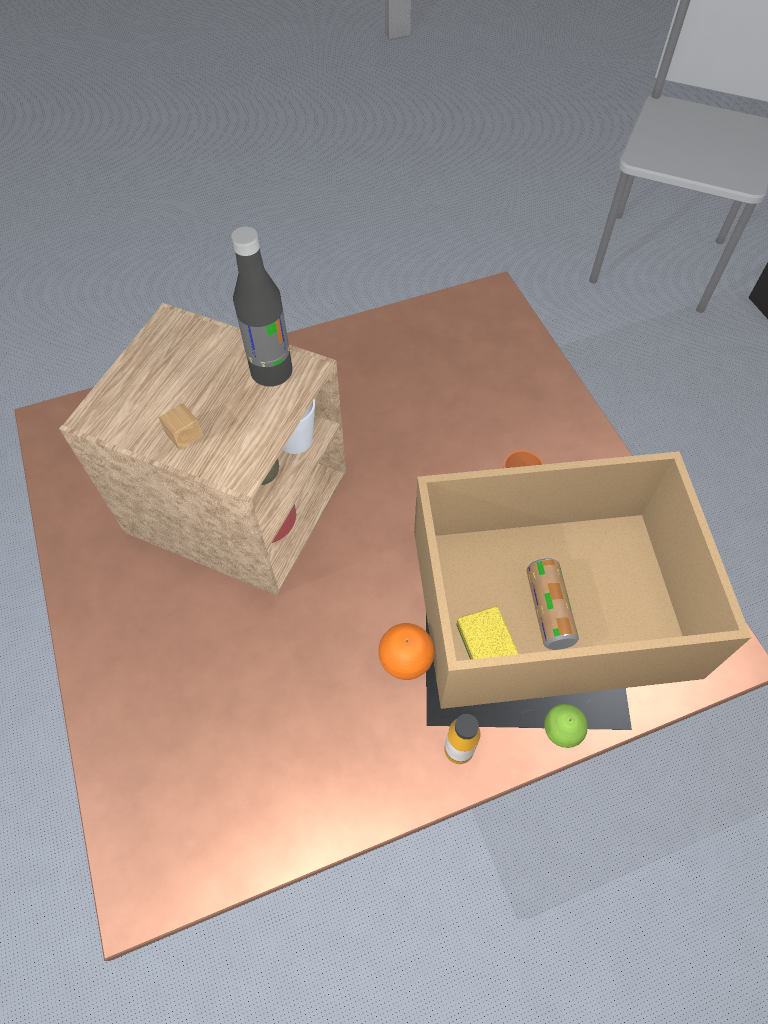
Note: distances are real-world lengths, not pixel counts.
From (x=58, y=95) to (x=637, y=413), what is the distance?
285.8 cm

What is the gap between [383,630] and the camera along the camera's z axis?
1159 mm

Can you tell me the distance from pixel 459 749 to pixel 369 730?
0.507 ft

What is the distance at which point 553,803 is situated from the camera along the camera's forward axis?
1747mm

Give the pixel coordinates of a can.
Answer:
[552,604]

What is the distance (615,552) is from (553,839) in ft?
2.758

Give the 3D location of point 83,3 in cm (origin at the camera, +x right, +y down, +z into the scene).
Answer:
(-149.0, -252.2, 367.7)

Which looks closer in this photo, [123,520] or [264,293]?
[264,293]

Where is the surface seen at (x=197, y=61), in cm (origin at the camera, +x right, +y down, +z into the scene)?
(-85.5, -206.6, 340.0)

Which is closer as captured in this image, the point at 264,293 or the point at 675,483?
the point at 264,293

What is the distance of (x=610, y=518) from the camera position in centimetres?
125.6

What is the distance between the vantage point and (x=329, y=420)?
1.186 meters

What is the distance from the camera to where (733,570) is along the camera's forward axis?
6.745ft

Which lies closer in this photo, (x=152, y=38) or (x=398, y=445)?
(x=398, y=445)

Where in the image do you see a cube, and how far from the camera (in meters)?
[181,426], 0.960 meters

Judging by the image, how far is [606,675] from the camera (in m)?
1.043

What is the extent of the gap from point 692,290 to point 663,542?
178.0 centimetres

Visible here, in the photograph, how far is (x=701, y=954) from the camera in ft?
5.212

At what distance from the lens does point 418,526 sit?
116.2 centimetres
